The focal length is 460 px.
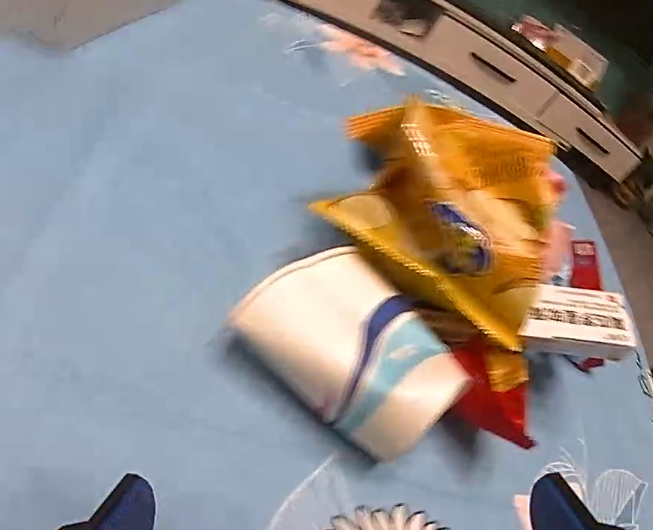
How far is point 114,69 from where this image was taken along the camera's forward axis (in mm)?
307

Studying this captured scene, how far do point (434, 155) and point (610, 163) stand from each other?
7.363 ft

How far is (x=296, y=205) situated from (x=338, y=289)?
101mm

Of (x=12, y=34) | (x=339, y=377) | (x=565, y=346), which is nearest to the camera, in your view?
(x=339, y=377)

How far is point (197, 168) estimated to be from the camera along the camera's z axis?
270 millimetres

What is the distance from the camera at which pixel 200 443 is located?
0.169 metres

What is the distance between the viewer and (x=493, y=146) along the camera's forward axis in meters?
0.239

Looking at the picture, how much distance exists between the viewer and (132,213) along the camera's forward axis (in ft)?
0.748

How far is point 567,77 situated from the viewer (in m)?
1.742

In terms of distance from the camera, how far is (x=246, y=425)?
182 mm

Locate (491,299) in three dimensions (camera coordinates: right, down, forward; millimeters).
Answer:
(75, 14, 202)

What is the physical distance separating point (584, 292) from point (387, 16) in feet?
5.852

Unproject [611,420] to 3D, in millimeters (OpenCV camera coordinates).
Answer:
(222, 112, 294)

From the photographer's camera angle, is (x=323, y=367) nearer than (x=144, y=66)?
Yes

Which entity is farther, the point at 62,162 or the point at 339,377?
the point at 62,162

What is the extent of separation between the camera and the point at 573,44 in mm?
1814

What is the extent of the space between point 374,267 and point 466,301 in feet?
0.153

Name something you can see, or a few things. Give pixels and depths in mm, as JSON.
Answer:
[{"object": "white barcode box", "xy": [581, 316], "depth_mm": 229}, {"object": "red wrapper", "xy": [499, 404], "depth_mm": 199}, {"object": "white paper cup", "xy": [352, 345], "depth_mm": 179}]
